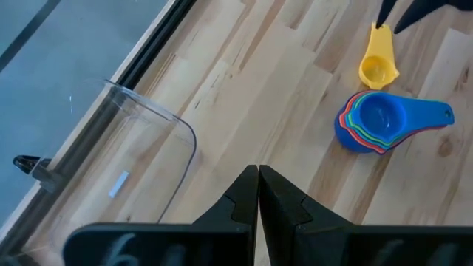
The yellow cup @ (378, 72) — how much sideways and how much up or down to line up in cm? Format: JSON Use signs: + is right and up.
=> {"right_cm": 21.3, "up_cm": 2.0}
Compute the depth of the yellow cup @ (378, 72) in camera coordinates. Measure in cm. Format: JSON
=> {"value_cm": 37.9}
